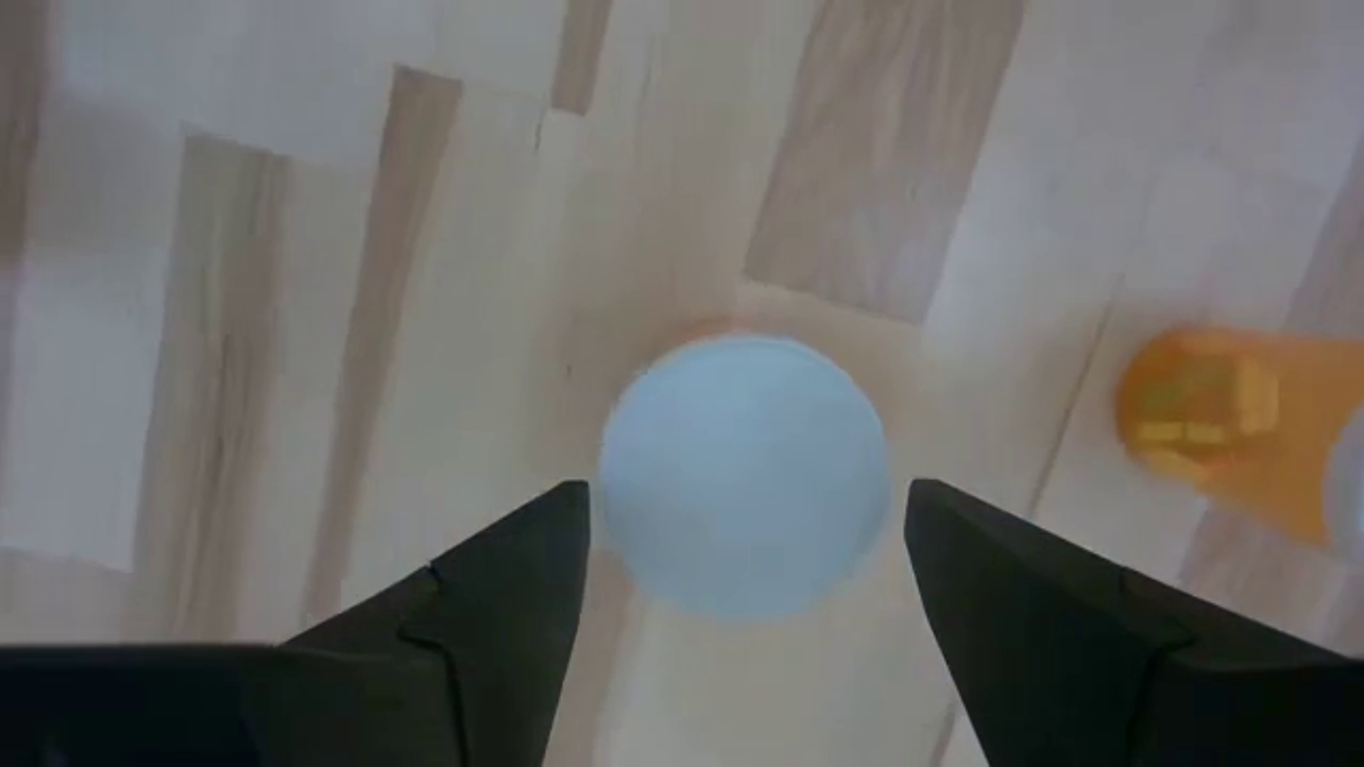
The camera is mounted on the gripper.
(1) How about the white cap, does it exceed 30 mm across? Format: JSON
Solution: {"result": true}
